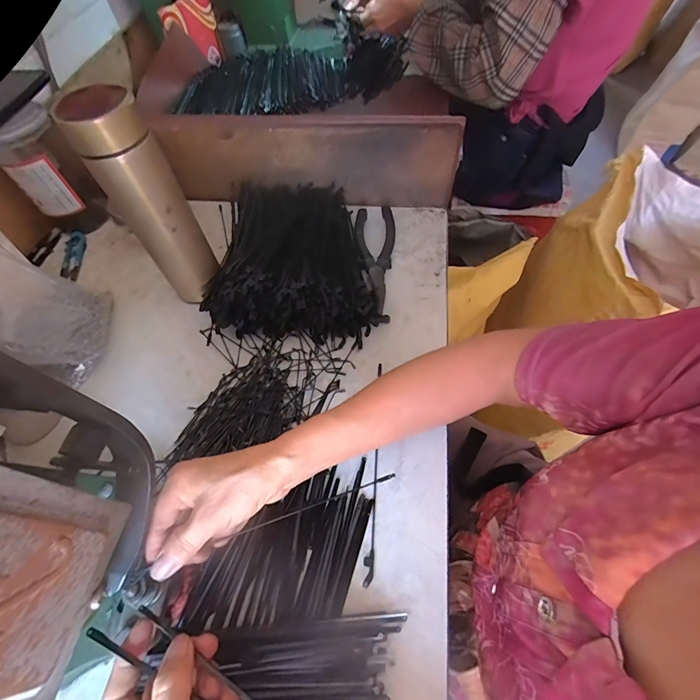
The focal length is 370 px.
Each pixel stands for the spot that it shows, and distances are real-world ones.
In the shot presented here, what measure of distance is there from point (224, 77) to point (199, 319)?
53.2 cm

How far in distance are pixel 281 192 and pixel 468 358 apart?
379 millimetres

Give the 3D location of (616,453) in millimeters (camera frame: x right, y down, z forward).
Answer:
(172, 67, 242)

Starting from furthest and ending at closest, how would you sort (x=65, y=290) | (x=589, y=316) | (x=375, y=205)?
(x=589, y=316), (x=375, y=205), (x=65, y=290)

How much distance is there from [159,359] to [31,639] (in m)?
0.316

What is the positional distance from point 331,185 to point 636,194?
577mm

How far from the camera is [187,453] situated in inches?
14.40

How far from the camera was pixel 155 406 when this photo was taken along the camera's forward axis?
0.395 metres

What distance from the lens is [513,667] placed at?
24.4cm

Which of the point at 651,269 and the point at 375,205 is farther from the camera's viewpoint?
the point at 651,269

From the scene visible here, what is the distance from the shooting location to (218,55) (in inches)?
29.82

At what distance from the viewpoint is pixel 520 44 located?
0.559 m

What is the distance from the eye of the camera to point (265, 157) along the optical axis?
50.4 centimetres

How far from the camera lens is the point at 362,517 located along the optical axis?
0.332 meters

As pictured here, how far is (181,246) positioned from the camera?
1.339 ft

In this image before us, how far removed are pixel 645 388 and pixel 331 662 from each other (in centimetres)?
28.6

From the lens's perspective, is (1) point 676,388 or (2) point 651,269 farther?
(2) point 651,269

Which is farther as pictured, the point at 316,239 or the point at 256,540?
the point at 316,239

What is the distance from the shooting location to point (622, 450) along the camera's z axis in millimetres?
239

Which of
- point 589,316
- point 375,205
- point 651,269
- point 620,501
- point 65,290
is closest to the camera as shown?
point 620,501

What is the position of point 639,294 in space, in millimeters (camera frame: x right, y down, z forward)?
(414, -79, 535)

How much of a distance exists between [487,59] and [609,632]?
2.360 feet

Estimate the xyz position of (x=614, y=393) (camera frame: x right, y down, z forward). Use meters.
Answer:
(0.169, 0.028, 0.238)
